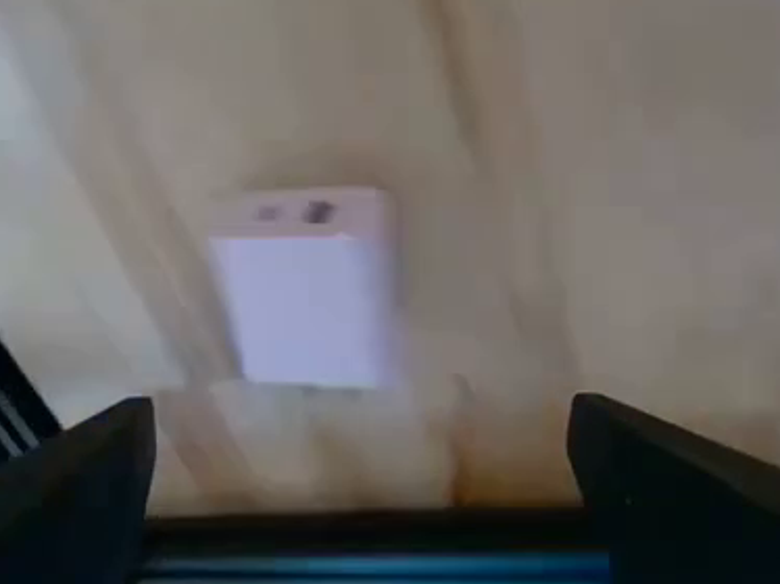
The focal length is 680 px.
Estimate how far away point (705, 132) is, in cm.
14.4
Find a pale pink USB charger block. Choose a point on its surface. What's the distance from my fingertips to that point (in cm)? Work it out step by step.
Where the fingertips would meet: at (371, 425), depth ≈ 10.9 cm
Pale pink USB charger block: at (301, 240), depth ≈ 15.8 cm
Forward = object depth - fingertip depth = 15.8 - 10.9 = 4.9 cm
Right of the fingertips ≈ -1.2 cm
Down from the fingertips ≈ -3.5 cm
Total distance = √(forward² + right² + down²) = √(4.9² + (-1.2)² + (-3.5)²) = 6.1 cm
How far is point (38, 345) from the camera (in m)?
0.241
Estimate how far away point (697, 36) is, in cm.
13.4
